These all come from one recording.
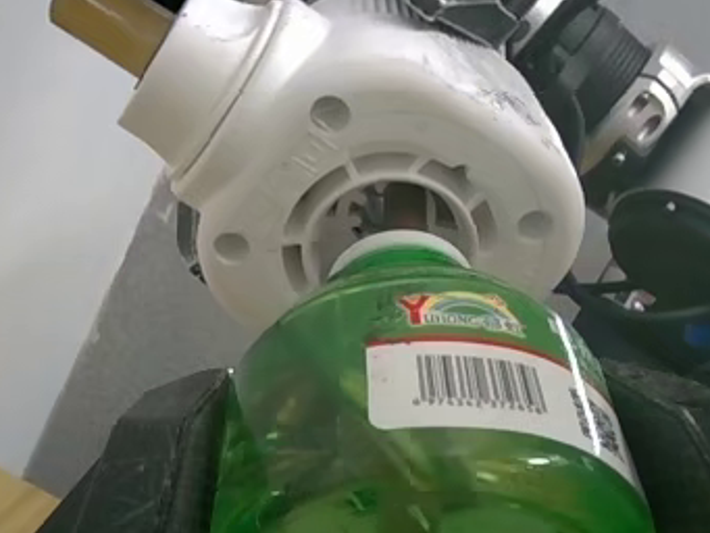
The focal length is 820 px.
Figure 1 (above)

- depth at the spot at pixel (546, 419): 7.2 cm
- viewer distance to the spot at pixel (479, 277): 9.1 cm
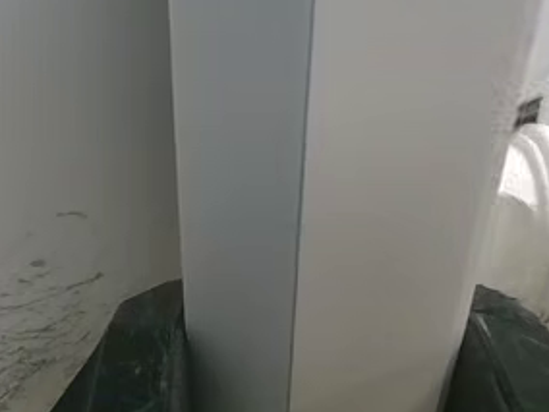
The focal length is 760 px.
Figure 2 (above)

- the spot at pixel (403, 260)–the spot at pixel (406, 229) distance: 0.3 cm
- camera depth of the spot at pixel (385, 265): 6.9 cm
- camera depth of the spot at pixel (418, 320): 7.3 cm
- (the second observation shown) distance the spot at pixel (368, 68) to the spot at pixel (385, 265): 1.8 cm
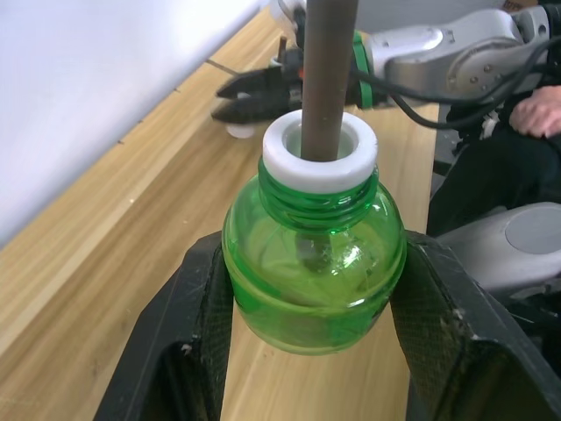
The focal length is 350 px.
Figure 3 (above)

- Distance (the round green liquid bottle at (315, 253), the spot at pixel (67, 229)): 26.6 cm
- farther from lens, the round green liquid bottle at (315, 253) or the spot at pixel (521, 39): The spot at pixel (521, 39)
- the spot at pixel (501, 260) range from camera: 34.0 cm
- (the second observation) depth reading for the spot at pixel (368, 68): 6.2 cm
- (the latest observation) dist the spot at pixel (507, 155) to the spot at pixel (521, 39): 70.0 cm
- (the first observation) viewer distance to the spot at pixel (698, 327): 29.2 cm
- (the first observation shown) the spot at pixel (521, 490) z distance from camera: 6.8 cm
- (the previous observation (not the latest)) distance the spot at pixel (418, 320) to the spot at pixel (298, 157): 2.1 cm
